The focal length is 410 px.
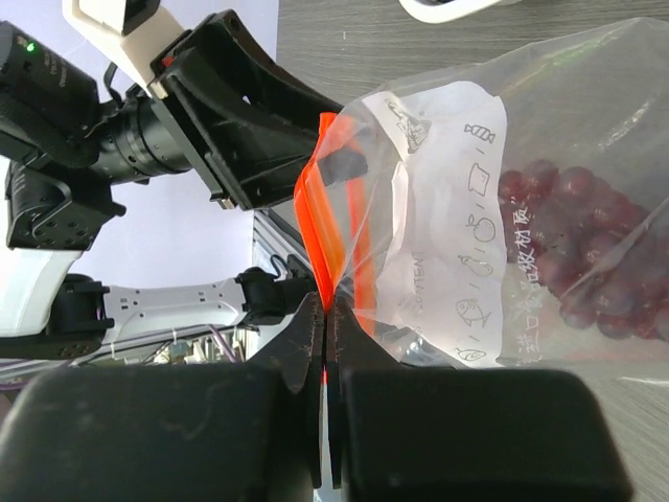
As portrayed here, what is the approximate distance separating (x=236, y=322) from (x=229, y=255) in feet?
1.235

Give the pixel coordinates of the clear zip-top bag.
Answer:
(439, 209)

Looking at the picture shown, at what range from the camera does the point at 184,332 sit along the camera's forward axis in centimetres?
62.2

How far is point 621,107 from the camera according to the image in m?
0.283

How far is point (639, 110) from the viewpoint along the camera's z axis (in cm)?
27.7

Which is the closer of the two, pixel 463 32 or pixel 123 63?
pixel 123 63

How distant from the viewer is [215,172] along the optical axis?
251 millimetres

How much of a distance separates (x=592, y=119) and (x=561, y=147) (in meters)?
0.031

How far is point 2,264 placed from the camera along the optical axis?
33.6 centimetres

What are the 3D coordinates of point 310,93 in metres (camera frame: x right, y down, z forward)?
(-0.016, -0.101, 0.263)

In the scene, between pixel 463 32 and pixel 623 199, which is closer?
pixel 623 199

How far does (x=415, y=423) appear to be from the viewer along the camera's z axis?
3.2 centimetres

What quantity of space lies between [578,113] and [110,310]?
0.534 meters

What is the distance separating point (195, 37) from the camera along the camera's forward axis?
0.234m

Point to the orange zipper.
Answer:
[314,209]

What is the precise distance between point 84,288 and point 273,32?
1.850 ft

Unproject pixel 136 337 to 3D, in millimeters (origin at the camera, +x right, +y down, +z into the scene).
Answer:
(-279, 121, 568)

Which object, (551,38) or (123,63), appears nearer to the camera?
(123,63)

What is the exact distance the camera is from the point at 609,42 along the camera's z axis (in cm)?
28.5
